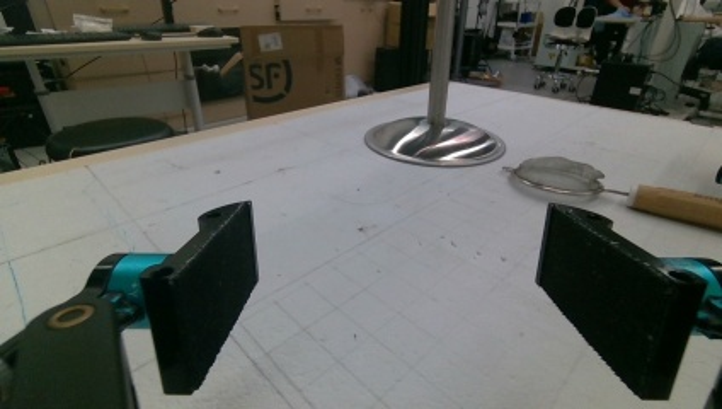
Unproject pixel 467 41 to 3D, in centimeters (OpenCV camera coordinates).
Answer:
(104.8, -160.6, 363.8)

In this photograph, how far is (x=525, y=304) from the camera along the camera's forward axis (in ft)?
0.62

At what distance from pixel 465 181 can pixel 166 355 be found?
0.925ft

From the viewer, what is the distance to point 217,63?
1.94 m

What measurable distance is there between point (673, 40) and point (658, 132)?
10.285 ft

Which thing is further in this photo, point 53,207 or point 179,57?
point 179,57

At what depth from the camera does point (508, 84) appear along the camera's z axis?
3584 mm

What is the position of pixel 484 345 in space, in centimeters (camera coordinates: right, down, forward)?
(5.5, 6.3, 16.6)

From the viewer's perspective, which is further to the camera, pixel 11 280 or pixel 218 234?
pixel 11 280

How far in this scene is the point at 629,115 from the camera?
515mm

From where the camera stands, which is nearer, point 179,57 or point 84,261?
point 84,261

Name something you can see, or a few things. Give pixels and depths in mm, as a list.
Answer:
- strainer (598, 190): 298 mm

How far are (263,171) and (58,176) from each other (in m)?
0.17

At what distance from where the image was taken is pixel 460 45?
11.125 feet

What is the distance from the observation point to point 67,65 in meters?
1.76

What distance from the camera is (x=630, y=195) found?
281 millimetres

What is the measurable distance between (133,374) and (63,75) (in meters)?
2.20

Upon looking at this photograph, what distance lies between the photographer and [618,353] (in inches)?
2.98
